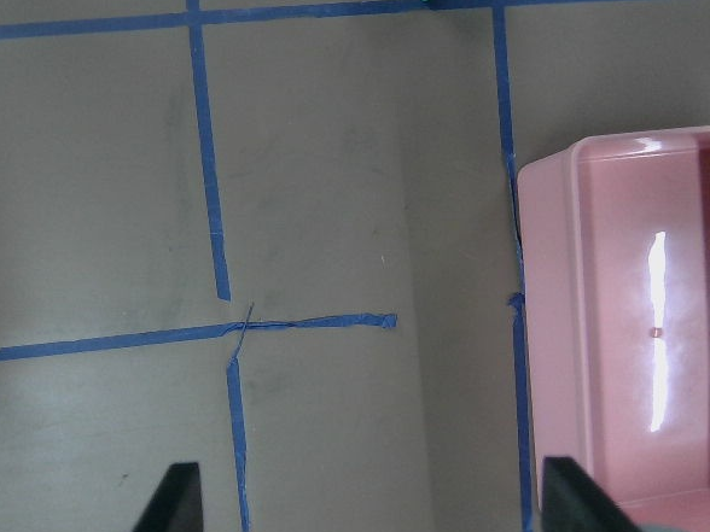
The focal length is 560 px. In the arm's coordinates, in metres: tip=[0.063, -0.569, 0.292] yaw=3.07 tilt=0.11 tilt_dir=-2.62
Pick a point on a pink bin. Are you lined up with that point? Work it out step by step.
Pink bin: at (615, 209)
Going straight down, the gripper lands at: (311, 329)
Error right in the picture ≈ 0.253 m
Error up in the picture ≈ 0.093 m
Picture right, in the arm's axes = (cos(yaw), sin(yaw)) = (cos(3.07), sin(3.07)) = (-0.997, 0.072)
Picture up, in the arm's axes = (-sin(yaw), cos(yaw)) = (-0.072, -0.997)
Move = error right × picture right + error up × picture up = 0.253 × (-0.997, 0.072) + 0.093 × (-0.072, -0.997) = (-0.259, -0.075) m
Target = tip + move = (0.063, -0.569) + (-0.259, -0.075) = (-0.196, -0.644) m
Length of the move = √((-0.259)² + (-0.075)²) = 0.270 m
Lined up (within 0.02 m)? 0.270 ≥ 0.02, so no
